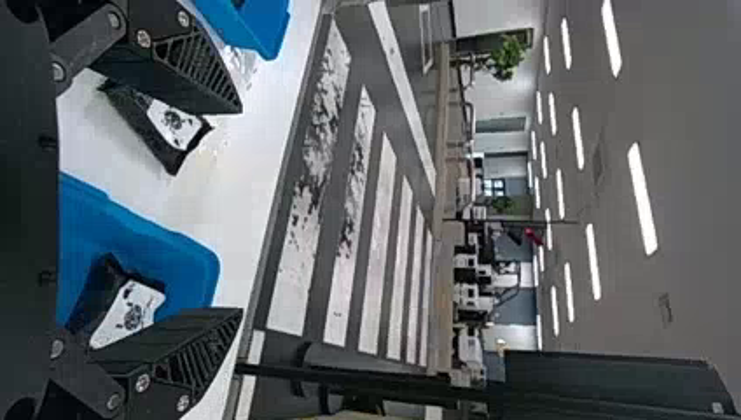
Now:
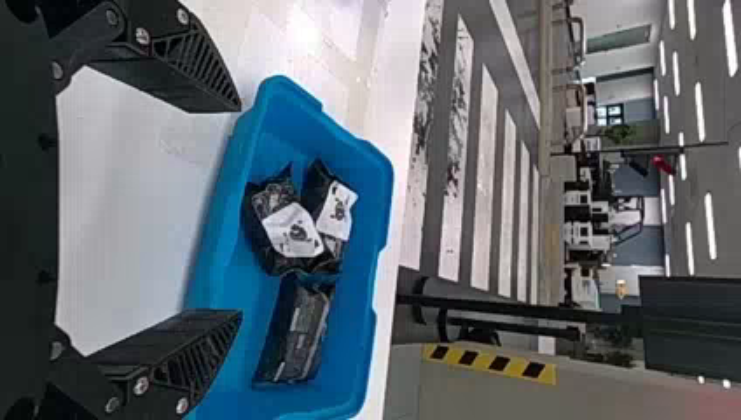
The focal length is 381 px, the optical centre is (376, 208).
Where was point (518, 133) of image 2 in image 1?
[414, 198]
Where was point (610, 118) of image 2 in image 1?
[495, 190]
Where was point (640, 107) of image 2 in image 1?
[517, 184]
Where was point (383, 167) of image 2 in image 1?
[206, 261]
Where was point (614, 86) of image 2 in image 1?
[497, 163]
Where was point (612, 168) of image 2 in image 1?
[495, 235]
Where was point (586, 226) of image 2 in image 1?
[473, 288]
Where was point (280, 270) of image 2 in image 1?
out of view
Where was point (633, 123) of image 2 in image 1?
[513, 196]
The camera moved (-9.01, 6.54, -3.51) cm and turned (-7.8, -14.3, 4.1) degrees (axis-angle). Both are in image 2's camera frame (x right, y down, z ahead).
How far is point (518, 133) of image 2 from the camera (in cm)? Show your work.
In image 1: (414, 198)
Lens distortion: small
With the camera's turn undone = (414, 198) rotated by (7.8, 14.3, -4.1) degrees = (513, 137)
Parallax in x = 513 - 518 = -5 px, too small to triangulate
Depth ≈ 519.3 cm
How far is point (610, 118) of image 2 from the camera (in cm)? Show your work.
In image 1: (495, 190)
Lens distortion: small
With the camera's turn undone = (495, 190) rotated by (7.8, 14.3, -4.1) degrees = (611, 118)
Parallax in x = 611 - 610 = 1 px, too small to triangulate
Depth ≈ 945.4 cm
